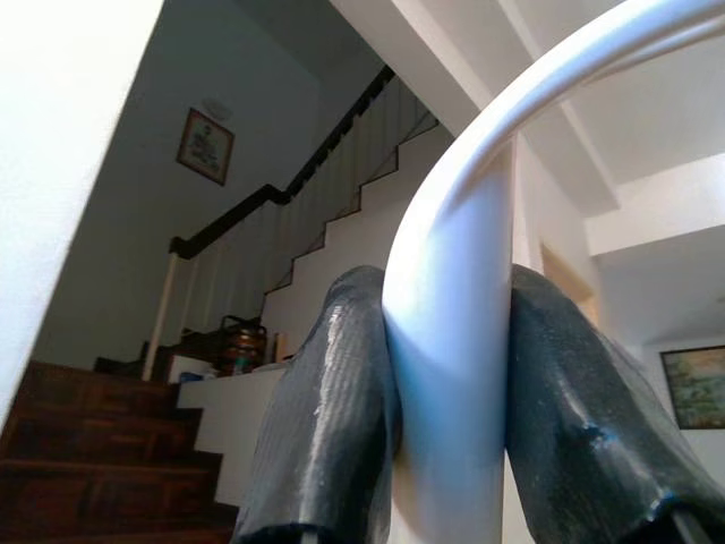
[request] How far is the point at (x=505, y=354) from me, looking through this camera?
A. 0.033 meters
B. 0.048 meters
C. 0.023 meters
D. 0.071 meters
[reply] D.
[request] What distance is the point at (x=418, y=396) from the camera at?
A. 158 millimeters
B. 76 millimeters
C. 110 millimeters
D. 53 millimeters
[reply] B.
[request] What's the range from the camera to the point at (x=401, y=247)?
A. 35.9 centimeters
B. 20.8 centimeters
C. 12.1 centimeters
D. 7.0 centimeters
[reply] D.
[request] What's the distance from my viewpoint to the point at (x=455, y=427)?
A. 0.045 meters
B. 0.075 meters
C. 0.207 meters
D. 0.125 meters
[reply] B.
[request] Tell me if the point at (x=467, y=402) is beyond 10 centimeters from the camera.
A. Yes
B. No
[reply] B.
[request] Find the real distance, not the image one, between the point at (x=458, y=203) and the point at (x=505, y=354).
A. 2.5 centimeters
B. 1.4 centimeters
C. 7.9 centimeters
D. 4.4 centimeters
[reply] A.
